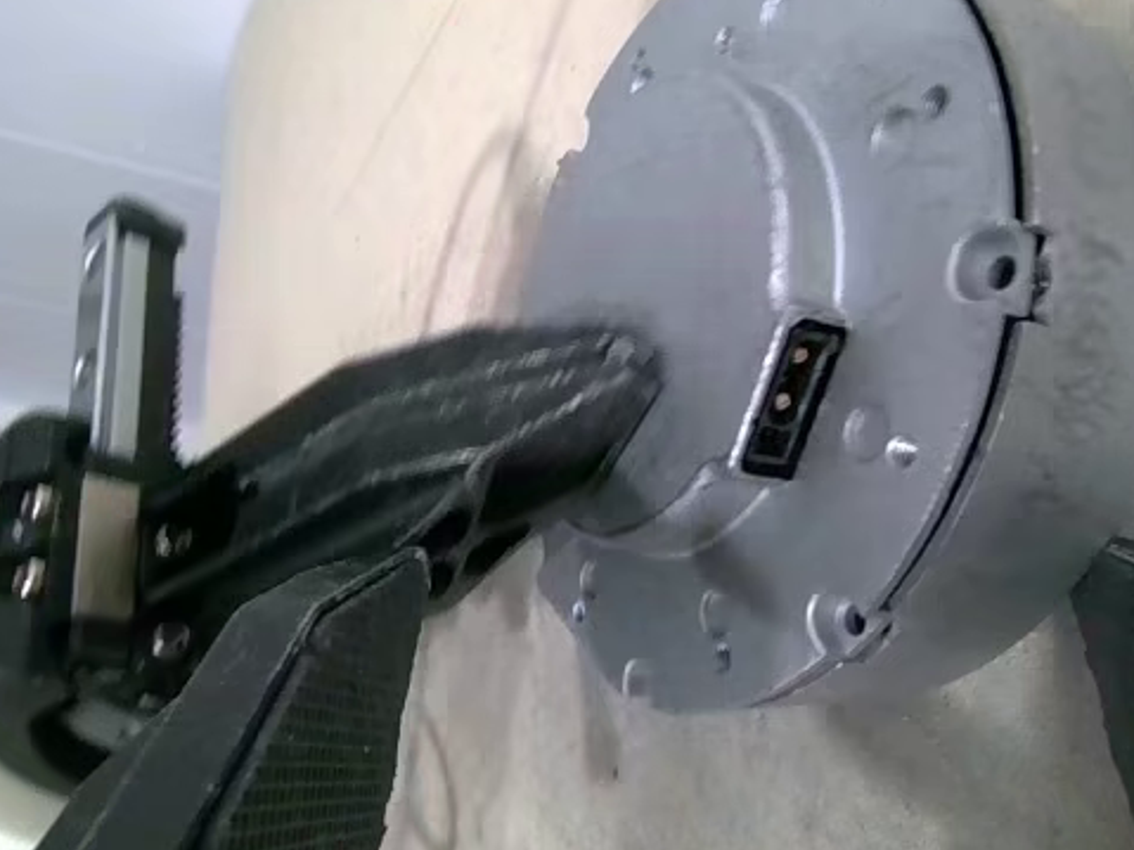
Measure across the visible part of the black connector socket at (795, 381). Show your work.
Physical size ≈ 1.7 cm
Edges: (760, 476), (819, 321)
Size in the image = √((819 − 760)² + (476 − 321)²) = 166 px
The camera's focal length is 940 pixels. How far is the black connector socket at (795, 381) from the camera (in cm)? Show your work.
Distance from the camera = focal length × physical size / size in the image = 940 × 1.7 / 166 = 9.6 cm
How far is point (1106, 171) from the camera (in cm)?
8.5
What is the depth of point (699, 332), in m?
0.10
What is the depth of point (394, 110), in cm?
32.6
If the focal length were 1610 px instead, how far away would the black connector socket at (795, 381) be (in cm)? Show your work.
Distance from the camera = focal length × physical size / size in the image = 1610 × 1.7 / 166 = 16.5 cm
